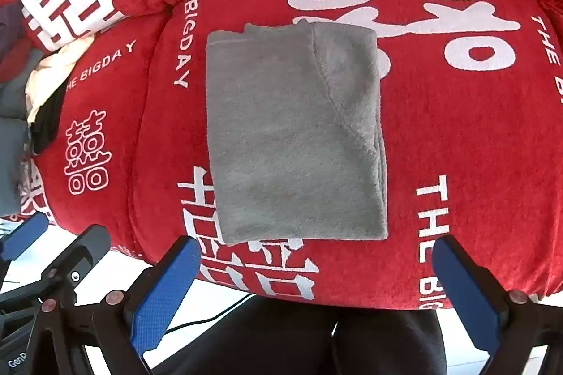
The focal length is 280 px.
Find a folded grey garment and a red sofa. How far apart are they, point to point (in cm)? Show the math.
Folded grey garment: pixel (296, 131), depth ≈ 30.3 cm
Red sofa: pixel (478, 131), depth ≈ 31.1 cm
Gap in the image plane ≈ 23.1 cm
Depth gap = 31.1 − 30.3 = 0.8 cm
Distance = √(gap in the image plane² + depth gap²) = √(23.1² + 0.8²) = 23.1 cm
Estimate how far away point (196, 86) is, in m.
0.397
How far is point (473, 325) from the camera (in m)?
0.071
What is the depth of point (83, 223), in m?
0.450
